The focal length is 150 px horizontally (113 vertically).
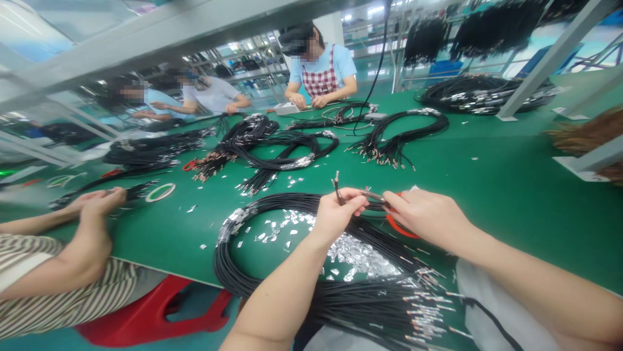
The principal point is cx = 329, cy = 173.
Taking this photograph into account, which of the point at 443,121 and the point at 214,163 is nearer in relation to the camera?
the point at 443,121

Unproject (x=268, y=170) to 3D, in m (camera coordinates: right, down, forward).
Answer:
(-0.219, -0.013, 0.552)

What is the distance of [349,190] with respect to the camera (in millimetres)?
247

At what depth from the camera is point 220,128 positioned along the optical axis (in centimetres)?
97.0

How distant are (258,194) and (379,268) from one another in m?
0.394

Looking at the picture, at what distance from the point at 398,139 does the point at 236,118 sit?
44.63 inches

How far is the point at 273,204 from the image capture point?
408 millimetres

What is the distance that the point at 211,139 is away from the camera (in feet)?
2.949

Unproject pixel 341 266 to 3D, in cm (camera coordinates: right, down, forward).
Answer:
(2.4, 23.4, 28.7)

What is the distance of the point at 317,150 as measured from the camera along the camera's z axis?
55.6 cm

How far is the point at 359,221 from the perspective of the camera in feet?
1.135

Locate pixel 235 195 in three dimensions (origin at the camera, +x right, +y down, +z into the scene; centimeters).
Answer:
(-30.1, 9.7, 49.3)

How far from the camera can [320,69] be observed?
3.027 feet

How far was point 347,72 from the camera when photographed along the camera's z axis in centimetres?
91.9

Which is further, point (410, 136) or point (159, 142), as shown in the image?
point (159, 142)

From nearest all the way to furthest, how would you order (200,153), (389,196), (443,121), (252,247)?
(389,196) → (252,247) → (443,121) → (200,153)

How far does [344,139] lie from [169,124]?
5.101 feet

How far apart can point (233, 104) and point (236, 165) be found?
3.235ft

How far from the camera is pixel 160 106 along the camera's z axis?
1037mm

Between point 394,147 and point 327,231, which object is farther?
point 394,147

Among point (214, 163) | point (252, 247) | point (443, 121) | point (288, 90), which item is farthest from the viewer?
point (288, 90)

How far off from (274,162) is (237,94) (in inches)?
48.64

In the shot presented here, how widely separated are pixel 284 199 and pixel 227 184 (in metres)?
0.280
